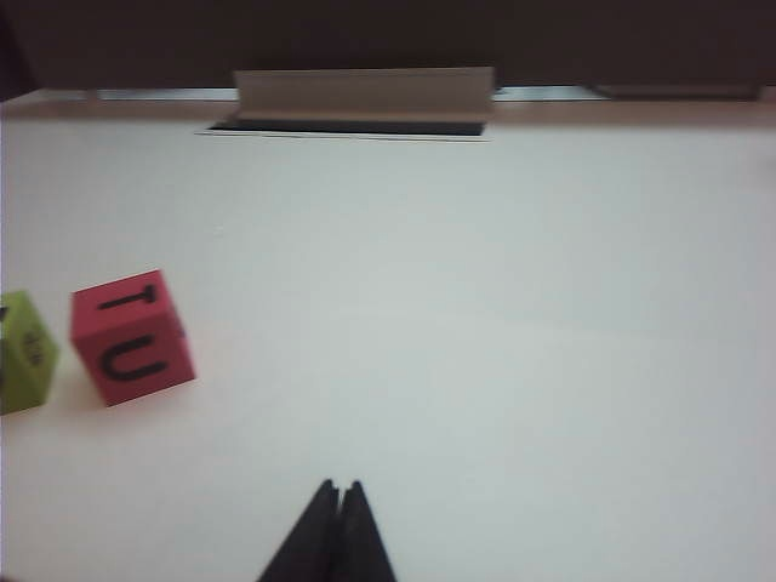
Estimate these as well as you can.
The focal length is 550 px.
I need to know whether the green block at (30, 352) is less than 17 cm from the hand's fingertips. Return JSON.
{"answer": false}
